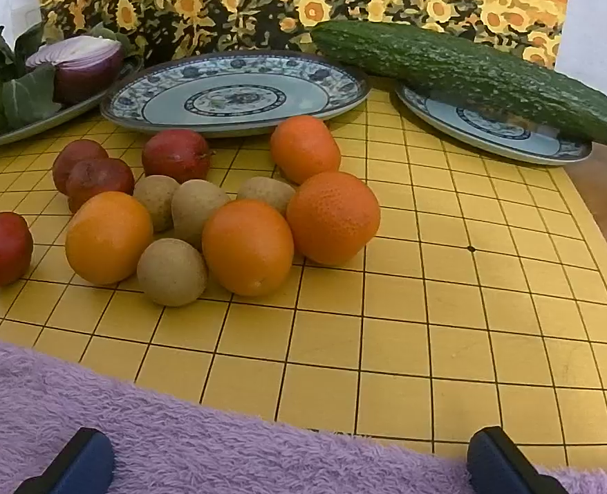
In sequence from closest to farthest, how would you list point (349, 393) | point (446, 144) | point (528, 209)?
point (349, 393) < point (528, 209) < point (446, 144)

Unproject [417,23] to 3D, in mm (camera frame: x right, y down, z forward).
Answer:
(95, -191, 317)

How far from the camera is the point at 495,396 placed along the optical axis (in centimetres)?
12.0

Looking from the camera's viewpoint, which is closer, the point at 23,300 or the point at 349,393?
the point at 349,393

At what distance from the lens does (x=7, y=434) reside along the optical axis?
97mm

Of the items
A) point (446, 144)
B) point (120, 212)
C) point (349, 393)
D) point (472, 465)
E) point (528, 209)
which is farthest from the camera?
point (446, 144)

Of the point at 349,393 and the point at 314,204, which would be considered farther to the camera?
the point at 314,204

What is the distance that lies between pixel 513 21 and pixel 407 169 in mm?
212

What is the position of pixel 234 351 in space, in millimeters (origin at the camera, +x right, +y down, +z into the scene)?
(-22, 33, 132)

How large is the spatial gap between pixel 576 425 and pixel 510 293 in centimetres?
6.0

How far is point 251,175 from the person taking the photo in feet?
0.699

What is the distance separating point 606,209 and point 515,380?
0.545 feet

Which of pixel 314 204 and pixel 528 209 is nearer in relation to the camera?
pixel 314 204

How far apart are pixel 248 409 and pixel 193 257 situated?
0.174 ft

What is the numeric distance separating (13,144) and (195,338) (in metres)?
0.252

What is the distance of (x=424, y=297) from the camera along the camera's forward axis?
0.498ft

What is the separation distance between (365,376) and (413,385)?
15mm

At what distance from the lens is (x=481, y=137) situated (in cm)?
23.6

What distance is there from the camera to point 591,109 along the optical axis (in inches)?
8.89

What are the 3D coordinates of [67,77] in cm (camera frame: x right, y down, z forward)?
(-16.7, -12.9, 25.8)

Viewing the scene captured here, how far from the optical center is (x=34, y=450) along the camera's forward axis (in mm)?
94

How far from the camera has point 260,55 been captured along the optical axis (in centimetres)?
33.0

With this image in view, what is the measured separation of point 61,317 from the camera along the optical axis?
0.141 meters
